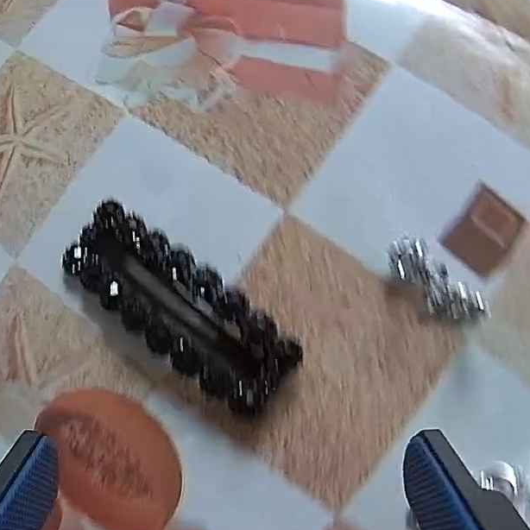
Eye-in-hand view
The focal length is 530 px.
Prompt: Looking at the black beaded barrette near (x=217, y=339), how wide is it? Round it. Don't use digits.
Response: One inch

